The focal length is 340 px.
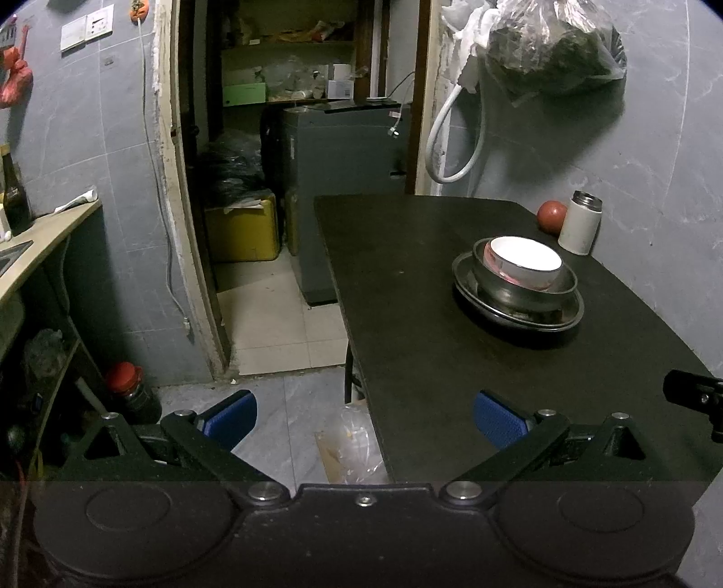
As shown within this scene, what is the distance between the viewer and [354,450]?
64.5 cm

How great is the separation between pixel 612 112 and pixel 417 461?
0.631m

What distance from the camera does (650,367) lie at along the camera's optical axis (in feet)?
0.986

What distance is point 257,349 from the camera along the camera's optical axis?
1.327 meters

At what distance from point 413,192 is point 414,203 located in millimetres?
404

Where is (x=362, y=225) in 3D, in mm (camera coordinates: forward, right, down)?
(539, -9, -134)

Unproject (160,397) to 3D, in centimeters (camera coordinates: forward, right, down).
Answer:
(108.1, -78.3, 33.7)

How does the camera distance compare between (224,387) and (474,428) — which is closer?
(474,428)

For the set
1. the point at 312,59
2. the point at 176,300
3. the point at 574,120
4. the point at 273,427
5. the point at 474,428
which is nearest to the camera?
the point at 474,428

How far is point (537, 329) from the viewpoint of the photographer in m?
0.302

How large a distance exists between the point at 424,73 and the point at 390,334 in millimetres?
841

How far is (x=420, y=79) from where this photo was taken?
2.683 ft

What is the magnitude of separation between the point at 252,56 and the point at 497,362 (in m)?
2.082

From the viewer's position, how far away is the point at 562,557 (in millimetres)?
35

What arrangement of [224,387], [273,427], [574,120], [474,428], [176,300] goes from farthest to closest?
1. [224,387]
2. [273,427]
3. [176,300]
4. [574,120]
5. [474,428]

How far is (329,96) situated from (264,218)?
83.9 centimetres

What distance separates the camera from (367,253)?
458mm

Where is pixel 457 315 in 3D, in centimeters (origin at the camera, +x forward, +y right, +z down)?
(35.9, 9.6, 0.8)

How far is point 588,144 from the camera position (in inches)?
19.29

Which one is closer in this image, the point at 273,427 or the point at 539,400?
the point at 539,400

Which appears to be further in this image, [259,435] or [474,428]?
[259,435]

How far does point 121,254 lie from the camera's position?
80.1 centimetres

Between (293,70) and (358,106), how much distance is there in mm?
935
